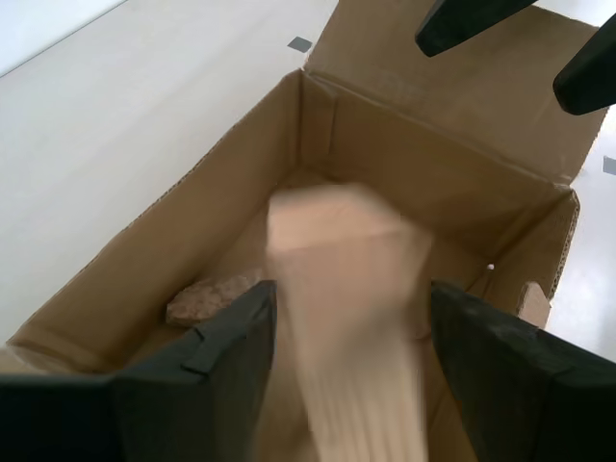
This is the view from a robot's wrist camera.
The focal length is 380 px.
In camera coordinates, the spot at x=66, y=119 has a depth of 37.4 centimetres.
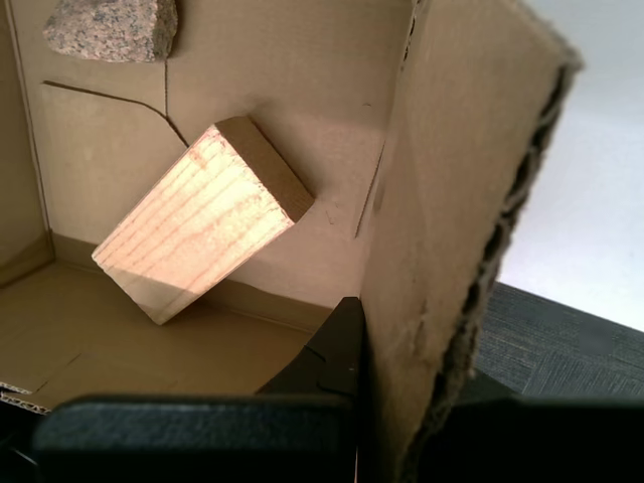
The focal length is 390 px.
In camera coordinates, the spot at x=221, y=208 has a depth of 19.8 centimetres.
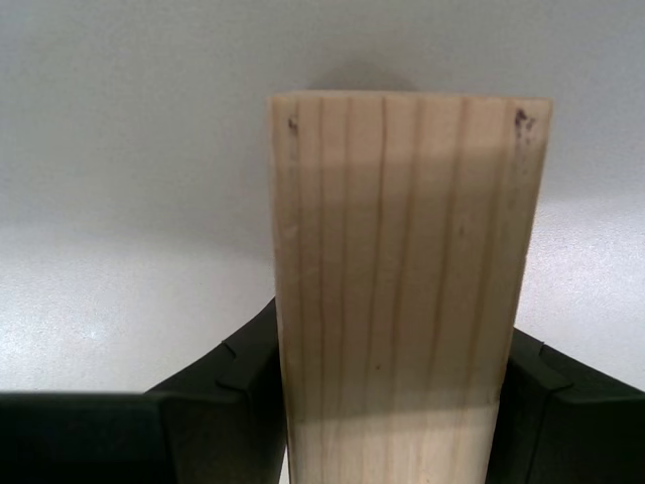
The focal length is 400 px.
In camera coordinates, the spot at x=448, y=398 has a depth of 6.9 centimetres.
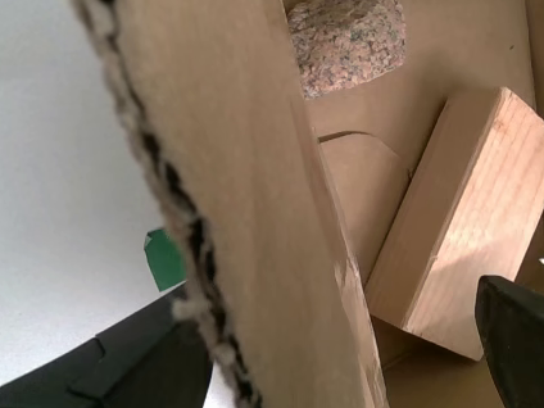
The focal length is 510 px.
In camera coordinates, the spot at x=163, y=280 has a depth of 20.6 centimetres.
